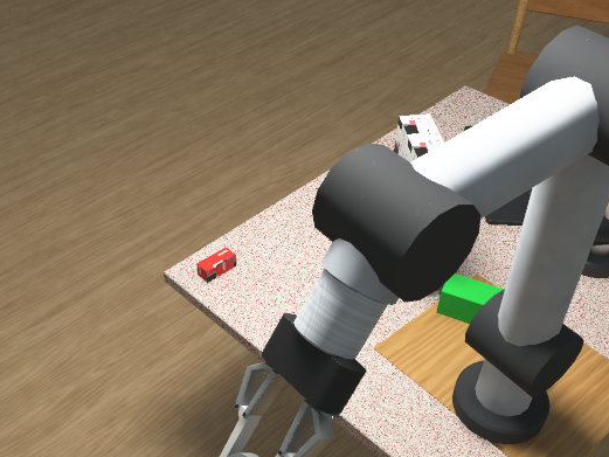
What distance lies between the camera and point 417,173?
2.263 feet

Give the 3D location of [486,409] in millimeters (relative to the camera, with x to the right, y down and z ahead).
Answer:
(281, 281, 1126)

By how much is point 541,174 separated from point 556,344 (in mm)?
357

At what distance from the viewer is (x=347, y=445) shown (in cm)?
182.5

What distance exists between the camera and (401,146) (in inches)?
52.22

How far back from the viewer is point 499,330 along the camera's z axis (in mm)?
1034

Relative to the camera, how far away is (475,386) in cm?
115.9

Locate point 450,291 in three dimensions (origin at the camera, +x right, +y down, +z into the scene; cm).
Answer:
(25.5, 11.2, 128.6)

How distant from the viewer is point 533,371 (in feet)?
3.27

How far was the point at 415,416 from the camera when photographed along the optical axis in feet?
3.78

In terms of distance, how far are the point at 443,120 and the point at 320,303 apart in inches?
47.47

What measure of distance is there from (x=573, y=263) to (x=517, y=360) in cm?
18.4

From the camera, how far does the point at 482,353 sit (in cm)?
106.8

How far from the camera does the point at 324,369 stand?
699mm

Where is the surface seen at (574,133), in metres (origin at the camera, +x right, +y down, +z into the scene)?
(0.259, -0.090, 0.728)
